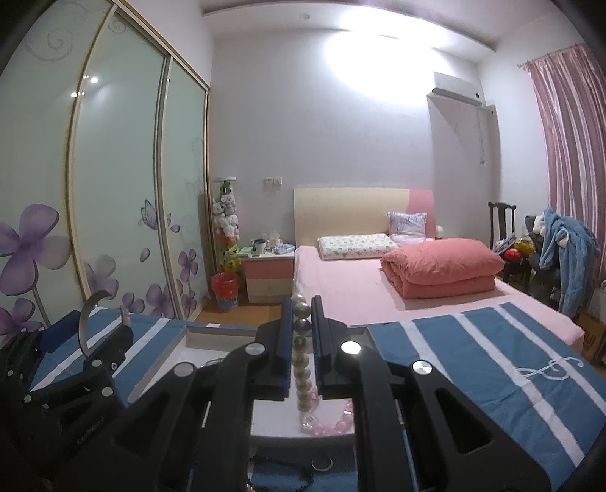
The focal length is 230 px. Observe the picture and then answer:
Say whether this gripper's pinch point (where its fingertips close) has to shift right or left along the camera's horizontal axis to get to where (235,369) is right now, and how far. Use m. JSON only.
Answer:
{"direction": "left", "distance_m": 0.022}

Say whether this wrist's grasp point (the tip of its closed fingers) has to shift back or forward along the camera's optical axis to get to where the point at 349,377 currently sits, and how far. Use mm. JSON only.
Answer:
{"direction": "back", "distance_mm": 61}

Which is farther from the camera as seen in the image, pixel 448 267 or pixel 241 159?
pixel 241 159

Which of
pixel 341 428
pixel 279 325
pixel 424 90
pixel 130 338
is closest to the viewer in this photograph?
pixel 279 325

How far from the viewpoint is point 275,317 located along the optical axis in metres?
1.87

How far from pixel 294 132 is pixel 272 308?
1.71 m

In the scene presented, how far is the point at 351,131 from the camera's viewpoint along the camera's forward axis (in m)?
2.11

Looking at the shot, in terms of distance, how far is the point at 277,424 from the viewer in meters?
0.21

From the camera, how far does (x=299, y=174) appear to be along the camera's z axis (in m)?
2.21

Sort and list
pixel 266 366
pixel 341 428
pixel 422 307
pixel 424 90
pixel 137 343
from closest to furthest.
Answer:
pixel 266 366, pixel 341 428, pixel 137 343, pixel 422 307, pixel 424 90

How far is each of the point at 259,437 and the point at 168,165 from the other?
1.79 metres

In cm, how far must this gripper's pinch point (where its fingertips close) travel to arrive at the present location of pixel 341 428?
18.5

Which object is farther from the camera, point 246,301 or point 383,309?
point 246,301

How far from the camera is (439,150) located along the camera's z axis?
213.2cm

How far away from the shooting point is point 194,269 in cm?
191.4

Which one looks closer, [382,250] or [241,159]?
[382,250]

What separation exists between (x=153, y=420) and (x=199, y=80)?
258.6 centimetres

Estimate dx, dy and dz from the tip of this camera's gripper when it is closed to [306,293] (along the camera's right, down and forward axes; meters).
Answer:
(0.024, 0.226, 1.172)

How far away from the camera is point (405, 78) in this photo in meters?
1.95

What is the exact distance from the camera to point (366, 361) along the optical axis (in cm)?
6.9

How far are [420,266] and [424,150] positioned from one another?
170.5 centimetres

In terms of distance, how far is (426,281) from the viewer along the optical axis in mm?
1076

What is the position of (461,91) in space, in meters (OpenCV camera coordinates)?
(1.908, -1.865, 1.816)

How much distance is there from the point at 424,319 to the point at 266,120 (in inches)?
89.80

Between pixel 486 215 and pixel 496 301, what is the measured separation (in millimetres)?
1957

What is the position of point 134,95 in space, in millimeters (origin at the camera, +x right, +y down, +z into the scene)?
(-1045, -947, 928)

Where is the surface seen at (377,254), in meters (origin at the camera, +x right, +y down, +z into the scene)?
(0.608, 0.061, 1.829)
